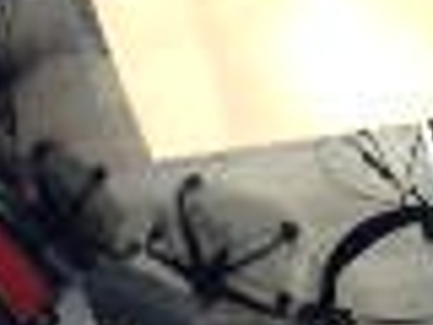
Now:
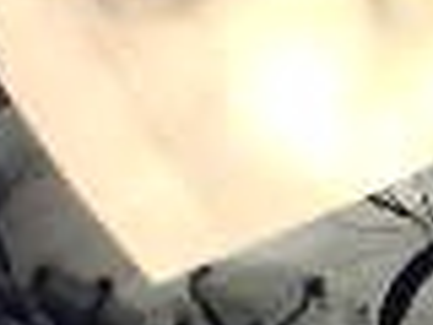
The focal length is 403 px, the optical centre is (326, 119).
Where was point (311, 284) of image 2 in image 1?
[287, 229]
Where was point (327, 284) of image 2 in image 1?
[301, 235]
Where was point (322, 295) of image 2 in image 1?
[293, 242]
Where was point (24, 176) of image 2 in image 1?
[58, 49]
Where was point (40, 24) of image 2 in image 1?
out of view
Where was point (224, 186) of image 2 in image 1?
[240, 88]
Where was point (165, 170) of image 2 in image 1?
[194, 61]
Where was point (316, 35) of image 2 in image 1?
out of view
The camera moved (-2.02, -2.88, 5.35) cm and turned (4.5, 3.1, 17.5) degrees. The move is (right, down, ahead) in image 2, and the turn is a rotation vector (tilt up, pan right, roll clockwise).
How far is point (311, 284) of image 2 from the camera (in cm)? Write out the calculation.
In image 1: (287, 229)
Lens distortion: too large to triangulate
Depth ≈ 134.8 cm
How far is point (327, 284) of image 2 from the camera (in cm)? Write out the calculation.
In image 1: (301, 235)
Lens distortion: too large to triangulate
Depth ≈ 136.1 cm
